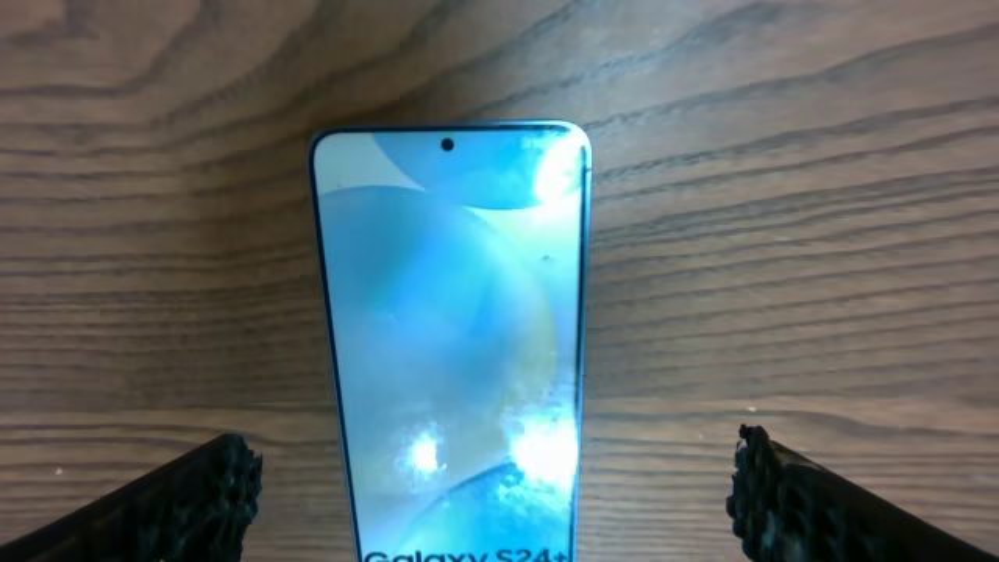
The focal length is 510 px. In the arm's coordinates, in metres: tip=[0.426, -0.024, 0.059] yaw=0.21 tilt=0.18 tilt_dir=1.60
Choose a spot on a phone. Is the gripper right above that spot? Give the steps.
Phone: pixel (453, 203)
Going straight down, the gripper lands at: (491, 346)
Gap right in the picture ≈ -0.011 m
Gap up in the picture ≈ 0.041 m
Picture right, in the arm's axes = (cos(yaw), sin(yaw)) = (cos(0.21), sin(0.21)) = (0.978, 0.208)
Picture up, in the arm's axes = (-sin(yaw), cos(yaw)) = (-0.208, 0.978)
Move = gap right × picture right + gap up × picture up = -0.011 × (0.978, 0.208) + 0.041 × (-0.208, 0.978) = (-0.019, 0.038) m
Goal = tip + move = (0.426, -0.024) + (-0.019, 0.038) = (0.407, 0.014) m
Distance to move = √((-0.019)² + 0.038²) = 0.042 m
Lined up (within 0.02 m)? 0.042 ≥ 0.02, so no
